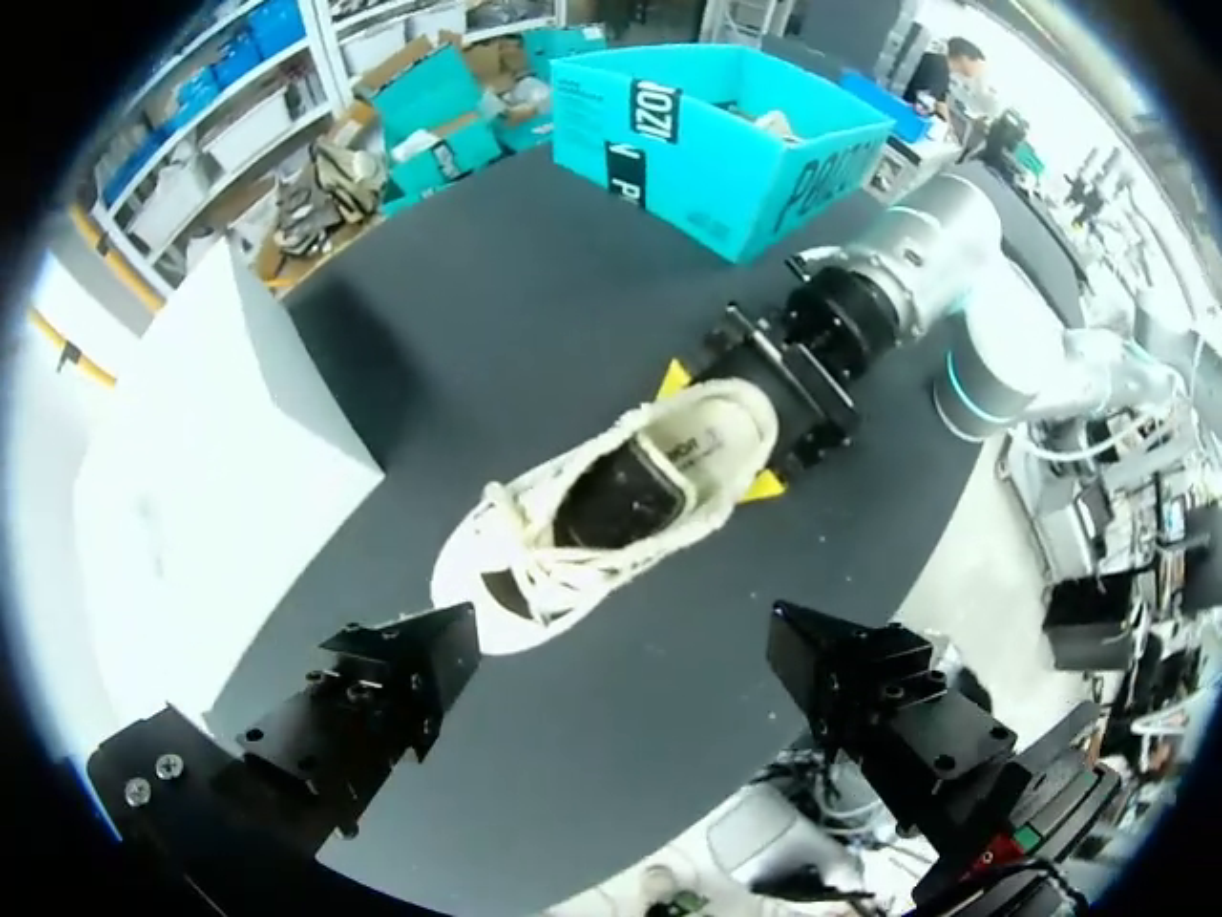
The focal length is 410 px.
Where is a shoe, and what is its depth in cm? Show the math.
Location: (554, 539)
Edges: (567, 451), (646, 568)
Apparent span = sqrt((646 - 567)^2 + (568 - 451)^2) = 141 px
Actual span: about 7.2 cm
Distance from the camera = focal length * actual span / apparent span = 410 * 7.2 / 141 = 20.9 cm
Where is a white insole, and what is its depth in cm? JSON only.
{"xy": [711, 440], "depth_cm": 28.0}
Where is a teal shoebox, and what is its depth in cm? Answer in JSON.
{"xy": [652, 123], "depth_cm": 27.4}
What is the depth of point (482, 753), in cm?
23.0
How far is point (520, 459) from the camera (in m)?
0.29
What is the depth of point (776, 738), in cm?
24.8
